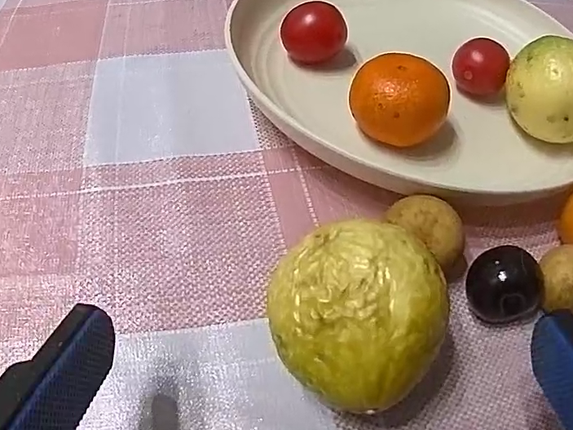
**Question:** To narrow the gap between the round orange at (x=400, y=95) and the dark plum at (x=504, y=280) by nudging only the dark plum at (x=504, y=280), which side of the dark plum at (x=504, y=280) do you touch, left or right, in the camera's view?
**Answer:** Right

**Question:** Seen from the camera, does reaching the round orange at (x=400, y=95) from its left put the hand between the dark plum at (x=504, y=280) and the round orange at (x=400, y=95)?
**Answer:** No

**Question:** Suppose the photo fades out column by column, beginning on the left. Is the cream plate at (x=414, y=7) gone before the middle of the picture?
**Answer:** No

